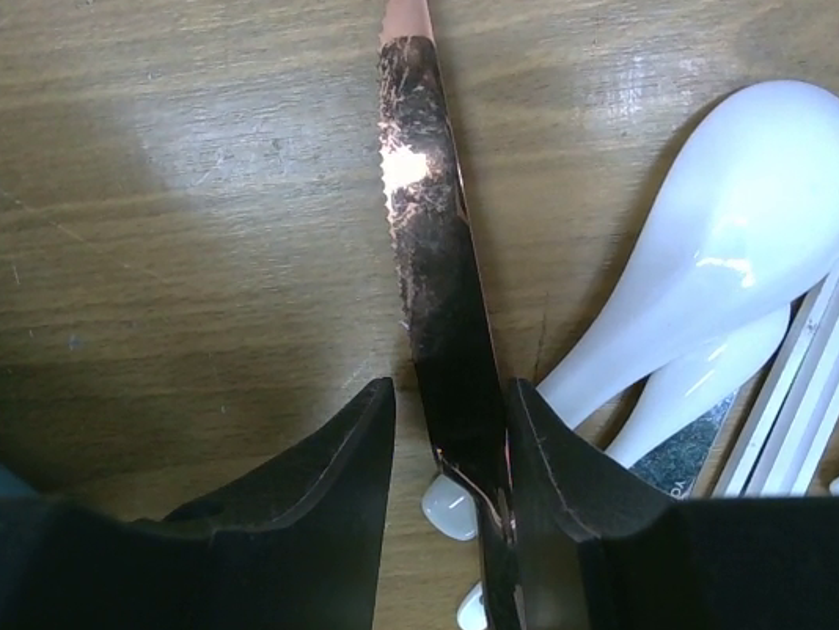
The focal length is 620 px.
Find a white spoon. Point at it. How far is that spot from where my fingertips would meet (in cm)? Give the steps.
Where the fingertips would meet: at (448, 393), depth: about 14.9 cm
White spoon: at (764, 194), depth: about 12.3 cm
Forward = object depth - fingertip depth = 12.3 - 14.9 = -2.6 cm
Right of the fingertips: about 6.4 cm
Down from the fingertips: about -4.3 cm
Straight-line distance = sqrt(forward^2 + right^2 + down^2) = sqrt((-2.6)^2 + 6.4^2 + (-4.3)^2) = 8.1 cm
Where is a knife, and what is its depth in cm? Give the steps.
Position in the image: (443, 307)
Edge pixels: (407, 330), (486, 314)
Size in pixels = sqrt((486 - 407)^2 + (330 - 314)^2) = 81 px
Real size: about 1.9 cm
Distance = focal length * real size / size in pixels = 620 * 1.9 / 81 = 14.5 cm
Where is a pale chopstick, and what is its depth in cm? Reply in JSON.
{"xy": [740, 464], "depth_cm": 15.6}
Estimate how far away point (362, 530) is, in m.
0.11
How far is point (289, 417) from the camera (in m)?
0.16
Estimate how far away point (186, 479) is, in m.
0.17
